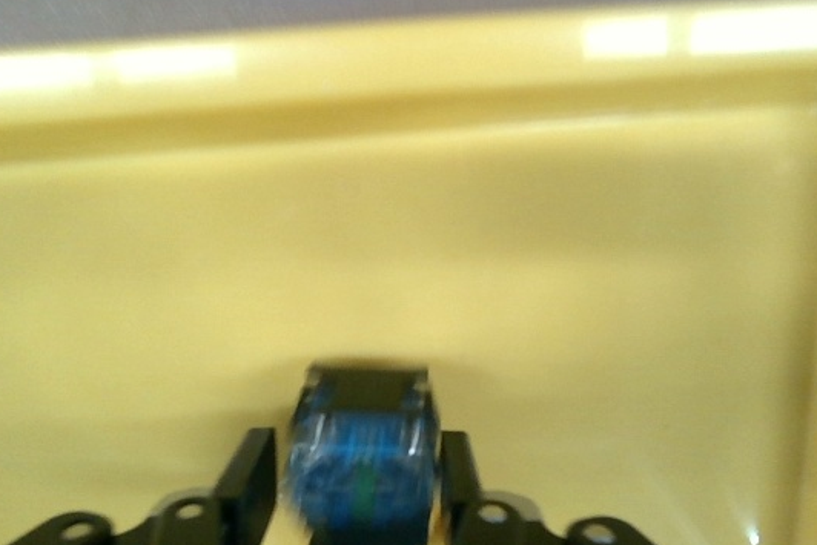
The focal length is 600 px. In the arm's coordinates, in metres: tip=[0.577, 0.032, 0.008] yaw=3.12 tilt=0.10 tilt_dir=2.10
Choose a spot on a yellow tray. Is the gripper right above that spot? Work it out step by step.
Yellow tray: pixel (613, 215)
Going straight down, the gripper lands at: (360, 465)
Offset right in the picture ≈ 0.072 m
Offset up in the picture ≈ 0.067 m
Picture right, in the arm's axes = (cos(yaw), sin(yaw)) = (cos(3.12), sin(3.12)) = (-1.000, 0.022)
Picture up, in the arm's axes = (-sin(yaw), cos(yaw)) = (-0.022, -1.000)
Move = offset right · picture right + offset up · picture up = 0.072 · (-1.000, 0.022) + 0.067 · (-0.022, -1.000) = (-0.073, -0.065) m
Target = tip + move = (0.577, 0.032) + (-0.073, -0.065) = (0.504, -0.033) m
Distance to move = √((-0.073)² + (-0.065)²) = 0.098 m
Lined up (within 0.02 m)? 0.098 ≥ 0.02, so no
